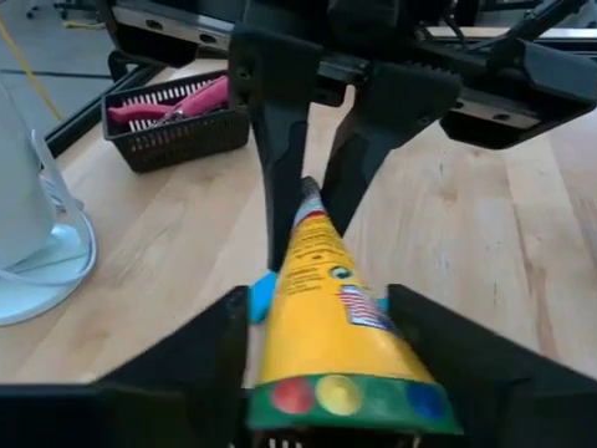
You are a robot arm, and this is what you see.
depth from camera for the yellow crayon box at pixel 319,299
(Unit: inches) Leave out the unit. 3.4
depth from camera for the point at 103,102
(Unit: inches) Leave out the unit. 17.6
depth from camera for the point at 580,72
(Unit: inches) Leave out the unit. 5.9
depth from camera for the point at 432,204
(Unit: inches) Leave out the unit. 15.1
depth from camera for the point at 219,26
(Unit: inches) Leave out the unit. 5.7
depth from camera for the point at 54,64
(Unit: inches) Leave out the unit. 129.8
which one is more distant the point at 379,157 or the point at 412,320 point at 379,157
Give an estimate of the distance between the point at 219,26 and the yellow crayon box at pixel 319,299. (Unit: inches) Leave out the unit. 4.4
